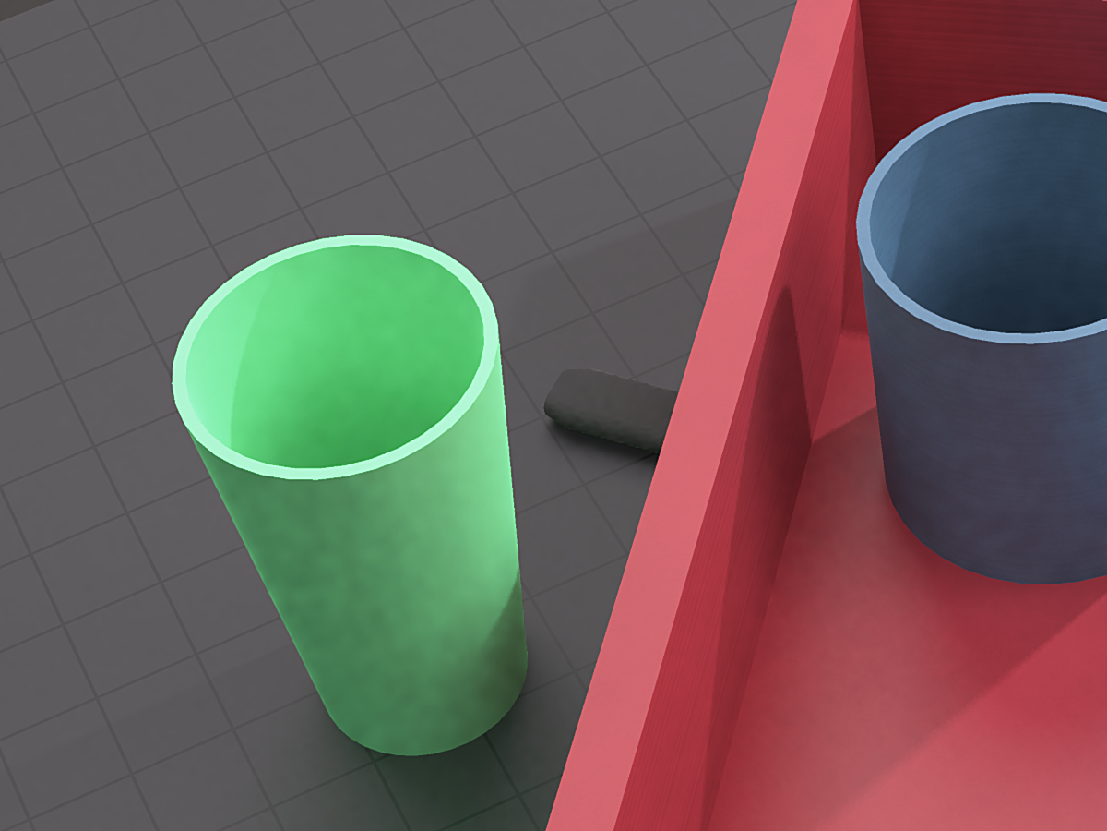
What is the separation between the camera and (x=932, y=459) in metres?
0.814

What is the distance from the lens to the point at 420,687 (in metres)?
0.804

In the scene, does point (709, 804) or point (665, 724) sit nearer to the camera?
point (665, 724)

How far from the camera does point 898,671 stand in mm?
820

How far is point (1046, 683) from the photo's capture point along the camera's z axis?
811mm

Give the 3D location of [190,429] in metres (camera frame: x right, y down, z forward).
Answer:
(-0.078, 0.003, 0.752)

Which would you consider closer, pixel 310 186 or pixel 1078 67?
pixel 1078 67

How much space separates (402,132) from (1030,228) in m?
0.203

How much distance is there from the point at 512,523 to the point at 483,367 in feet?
0.190

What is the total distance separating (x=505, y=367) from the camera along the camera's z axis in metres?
0.908

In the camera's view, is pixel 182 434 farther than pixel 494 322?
Yes

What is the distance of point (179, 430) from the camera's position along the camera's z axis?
2.984ft

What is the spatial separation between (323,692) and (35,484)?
0.404ft

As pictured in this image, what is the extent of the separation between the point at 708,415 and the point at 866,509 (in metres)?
0.084

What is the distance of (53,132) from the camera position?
994mm

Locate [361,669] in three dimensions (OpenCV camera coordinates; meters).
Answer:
(-0.044, 0.058, 0.799)

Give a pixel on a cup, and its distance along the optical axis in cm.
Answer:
[390, 528], 75.4 cm

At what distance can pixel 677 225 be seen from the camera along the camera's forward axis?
36.73 inches
